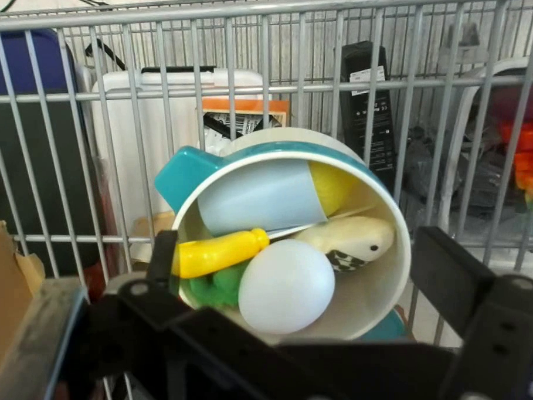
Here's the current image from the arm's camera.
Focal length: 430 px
Operator: Calculate the distance from the white ball located at column 287, row 288 to the yellow handle located at column 209, row 256. A rough figure will do. Reply in plain English.
Robot: Somewhere around 42 mm.
Operator: What depth would a depth sensor at the camera report for the white ball? A rough figure will do. Reply in plain English.
Robot: Its depth is about 208 mm.
Operator: How broad is the white ball? A rough figure will do. Reply in plain English.
Robot: roughly 43 mm
